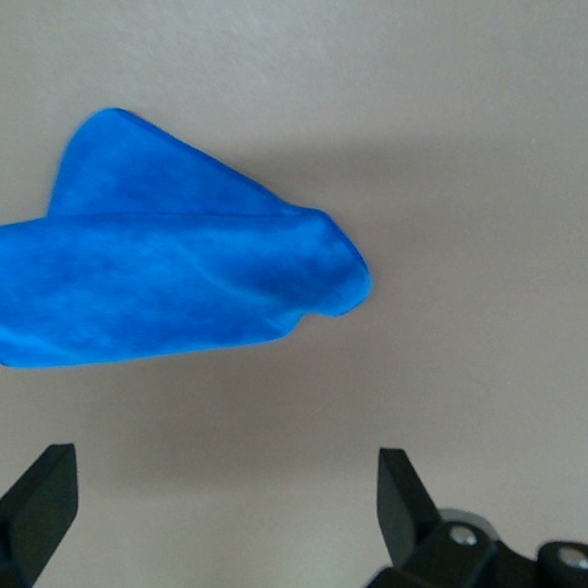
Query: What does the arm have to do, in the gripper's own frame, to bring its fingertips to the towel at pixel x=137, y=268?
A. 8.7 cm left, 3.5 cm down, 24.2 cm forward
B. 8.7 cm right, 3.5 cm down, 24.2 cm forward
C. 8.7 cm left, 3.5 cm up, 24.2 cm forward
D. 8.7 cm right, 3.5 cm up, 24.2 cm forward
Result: C
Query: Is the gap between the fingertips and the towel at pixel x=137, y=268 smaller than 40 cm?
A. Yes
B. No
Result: A
